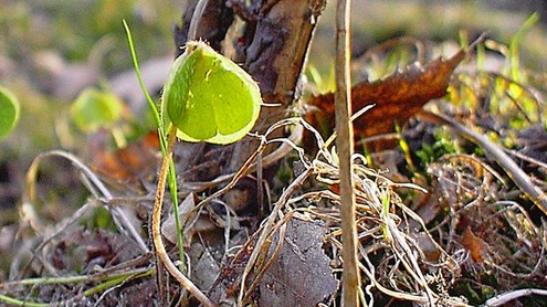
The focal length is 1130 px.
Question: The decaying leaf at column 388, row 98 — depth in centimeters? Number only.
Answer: 29.2

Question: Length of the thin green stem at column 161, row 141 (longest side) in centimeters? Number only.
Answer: 5.3

